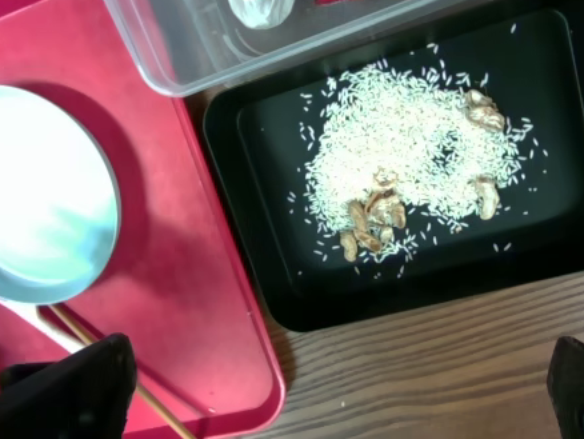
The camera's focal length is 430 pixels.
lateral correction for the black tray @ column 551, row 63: Right
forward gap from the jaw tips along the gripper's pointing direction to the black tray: 241 mm
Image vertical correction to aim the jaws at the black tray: Up
